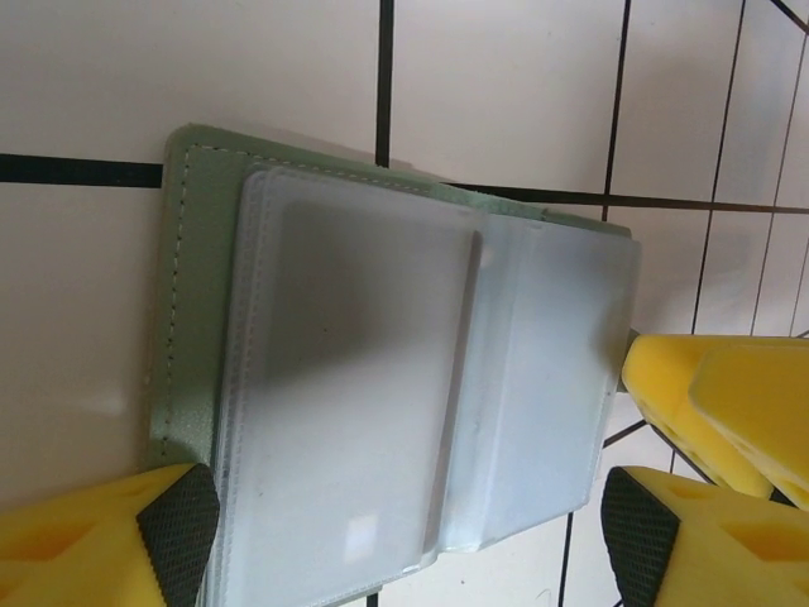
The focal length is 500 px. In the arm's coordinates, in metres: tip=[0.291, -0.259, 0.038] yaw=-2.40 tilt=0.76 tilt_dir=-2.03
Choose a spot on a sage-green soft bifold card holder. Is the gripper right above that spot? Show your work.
Sage-green soft bifold card holder: at (388, 347)
Going straight down, the gripper lands at: (347, 448)
Offset right in the picture ≈ 0.011 m
Offset up in the picture ≈ 0.021 m
Picture right, in the arm's axes = (cos(yaw), sin(yaw)) = (cos(-2.40), sin(-2.40)) = (-0.737, -0.675)
Picture up, in the arm's axes = (-sin(yaw), cos(yaw)) = (0.675, -0.737)
Move = offset right × picture right + offset up × picture up = 0.011 × (-0.737, -0.675) + 0.021 × (0.675, -0.737) = (0.006, -0.023) m
Target = tip + move = (0.291, -0.259) + (0.006, -0.023) = (0.297, -0.282) m
Length of the move = √(0.006² + (-0.023)²) = 0.024 m
Lined up (within 0.02 m)? 0.024 ≥ 0.02, so no
